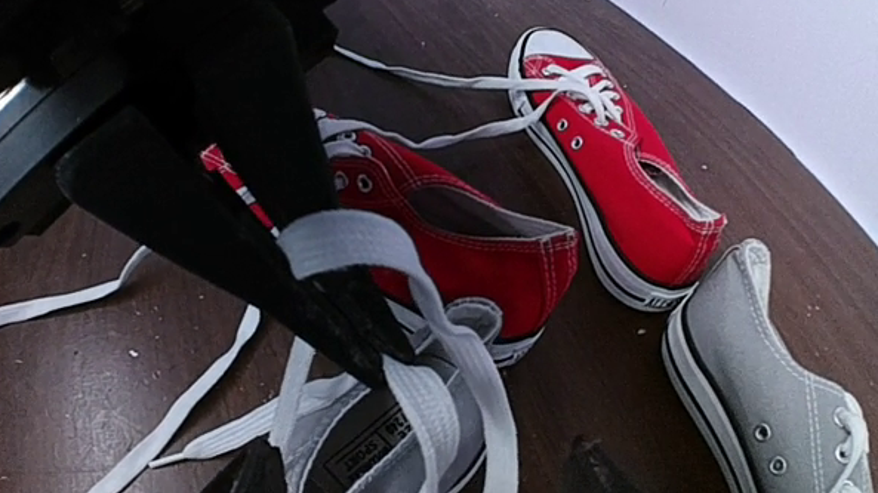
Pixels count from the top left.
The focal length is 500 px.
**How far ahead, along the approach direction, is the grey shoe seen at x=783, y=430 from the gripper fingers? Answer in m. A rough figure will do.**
0.04 meters.

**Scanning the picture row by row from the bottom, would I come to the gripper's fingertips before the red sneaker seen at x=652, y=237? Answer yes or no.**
Yes.

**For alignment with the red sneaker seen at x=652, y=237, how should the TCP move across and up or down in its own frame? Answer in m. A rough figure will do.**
Right 0.12 meters; down 0.03 meters.

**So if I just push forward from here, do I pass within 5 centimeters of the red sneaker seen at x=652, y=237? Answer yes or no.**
No.

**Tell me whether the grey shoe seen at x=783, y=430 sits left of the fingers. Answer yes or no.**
No.

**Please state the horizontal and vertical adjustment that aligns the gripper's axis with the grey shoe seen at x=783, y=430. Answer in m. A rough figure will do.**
Right 0.16 meters; down 0.07 meters.

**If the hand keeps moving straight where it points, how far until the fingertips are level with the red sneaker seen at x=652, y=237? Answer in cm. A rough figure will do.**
14 centimeters.

